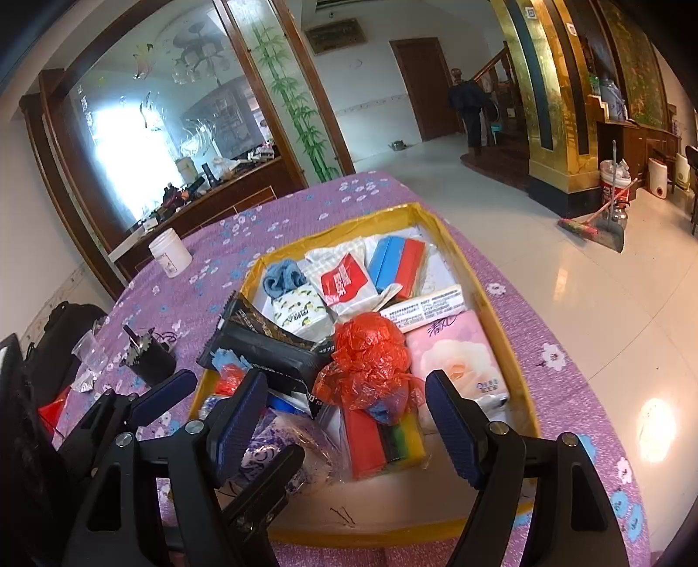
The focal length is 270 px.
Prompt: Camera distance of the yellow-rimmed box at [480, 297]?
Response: about 16.8 centimeters

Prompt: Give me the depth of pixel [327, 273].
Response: about 27.3 centimeters

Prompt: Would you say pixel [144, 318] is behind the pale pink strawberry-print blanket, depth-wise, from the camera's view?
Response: I can't find the pale pink strawberry-print blanket in this picture.

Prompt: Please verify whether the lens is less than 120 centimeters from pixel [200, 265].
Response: yes

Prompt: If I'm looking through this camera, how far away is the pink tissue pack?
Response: about 15.7 centimeters

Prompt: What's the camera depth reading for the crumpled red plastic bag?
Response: about 14.9 centimeters

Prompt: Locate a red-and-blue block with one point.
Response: [402, 261]

